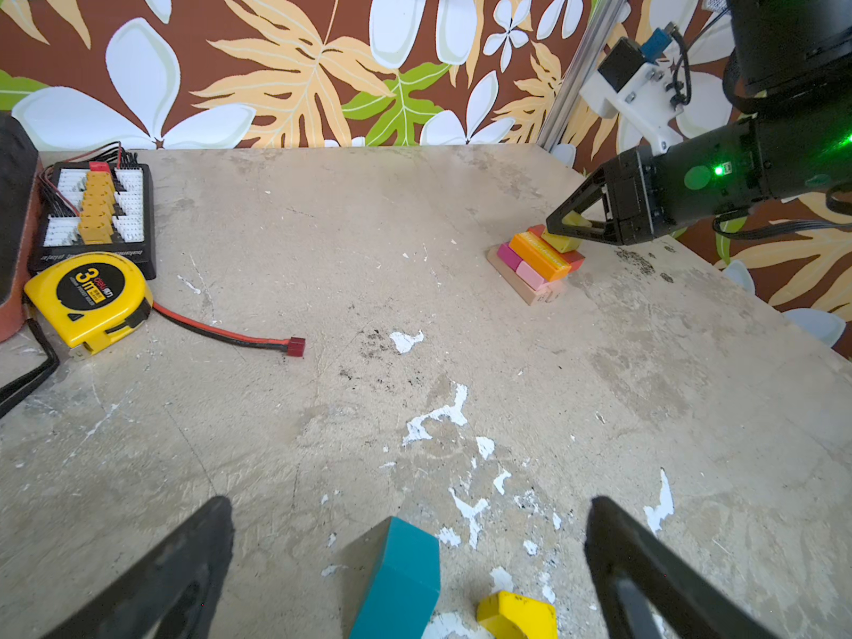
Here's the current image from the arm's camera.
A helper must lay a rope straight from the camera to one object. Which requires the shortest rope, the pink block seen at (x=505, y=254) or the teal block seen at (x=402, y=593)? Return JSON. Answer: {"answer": "the teal block"}
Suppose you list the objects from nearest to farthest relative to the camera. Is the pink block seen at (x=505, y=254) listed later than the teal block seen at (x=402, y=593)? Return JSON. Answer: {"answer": "yes"}
